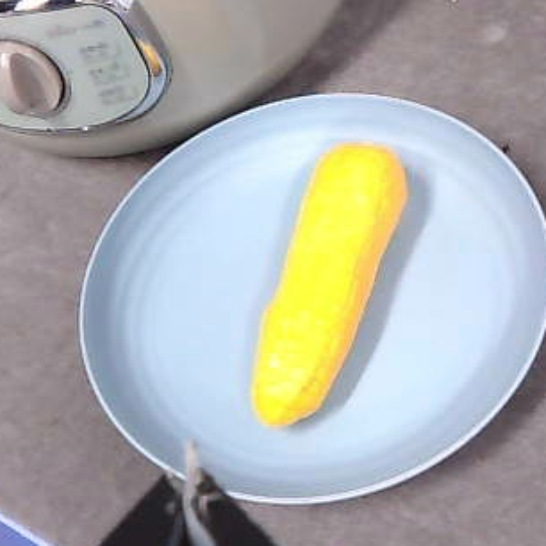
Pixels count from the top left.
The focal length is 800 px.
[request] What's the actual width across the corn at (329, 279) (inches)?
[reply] I'd estimate 1.5 in.
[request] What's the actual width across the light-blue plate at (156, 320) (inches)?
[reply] I'd estimate 7.8 in.
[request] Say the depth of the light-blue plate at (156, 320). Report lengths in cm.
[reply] Looks like 37.4 cm.
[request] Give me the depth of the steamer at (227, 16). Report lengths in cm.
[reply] The depth is 36.0 cm.
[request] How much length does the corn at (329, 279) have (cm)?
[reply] It measures roughly 12.7 cm.
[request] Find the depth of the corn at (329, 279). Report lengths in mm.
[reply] It's about 321 mm away.
